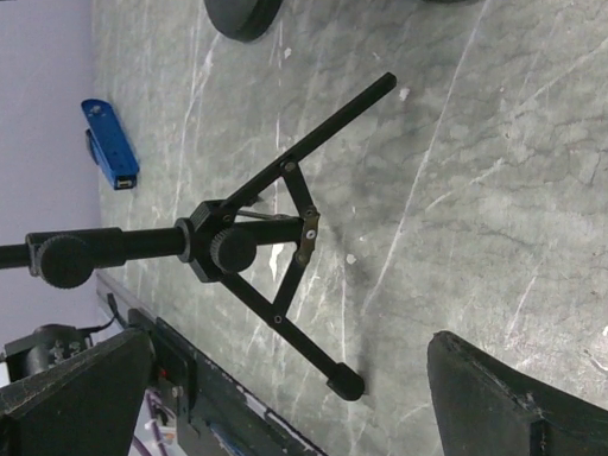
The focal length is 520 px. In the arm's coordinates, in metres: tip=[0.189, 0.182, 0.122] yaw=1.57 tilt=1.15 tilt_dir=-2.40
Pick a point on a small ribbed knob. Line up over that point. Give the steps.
Small ribbed knob: at (234, 246)
Spot straight below the gripper: (523, 299)
Offset right in the image ≈ -0.094 m
Offset up in the image ≈ 0.019 m
Image right, in the arm's axes = (cos(yaw), sin(yaw)) = (cos(1.57), sin(1.57)) = (0.001, 1.000)
Image up, in the arm's axes = (-sin(yaw), cos(yaw)) = (-1.000, 0.001)
Move = offset right × image right + offset up × image up = -0.094 × (0.001, 1.000) + 0.019 × (-1.000, 0.001) = (-0.019, -0.094) m
Goal = tip + move = (0.189, 0.182) + (-0.019, -0.094) = (0.170, 0.088) m
Distance to move = √((-0.019)² + (-0.094)²) = 0.096 m
Lined up already (within 0.02 m)? 0.096 ≥ 0.02, so no
